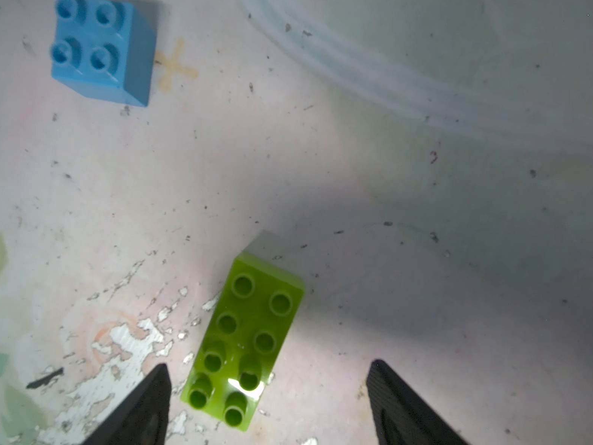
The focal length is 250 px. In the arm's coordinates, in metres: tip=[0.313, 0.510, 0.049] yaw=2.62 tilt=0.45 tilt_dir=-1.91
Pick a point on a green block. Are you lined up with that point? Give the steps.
Green block: pixel (262, 295)
Where the gripper would land: (267, 360)
Error right in the picture ≈ -0.003 m
Error up in the picture ≈ 0.024 m
Picture right, in the arm's axes = (cos(yaw), sin(yaw)) = (cos(2.62), sin(2.62)) = (-0.867, 0.498)
Picture up, in the arm's axes = (-sin(yaw), cos(yaw)) = (-0.498, -0.867)
Move = error right * picture right + error up * picture up = -0.003 * (-0.867, 0.498) + 0.024 * (-0.498, -0.867) = (-0.009, -0.022) m
Target = tip + move = (0.313, 0.510) + (-0.009, -0.022) = (0.304, 0.488) m
Length of the move = sqrt((-0.009)^2 + (-0.022)^2) = 0.024 m
Lined up (within 0.02 m)? 0.024 >= 0.02, so no
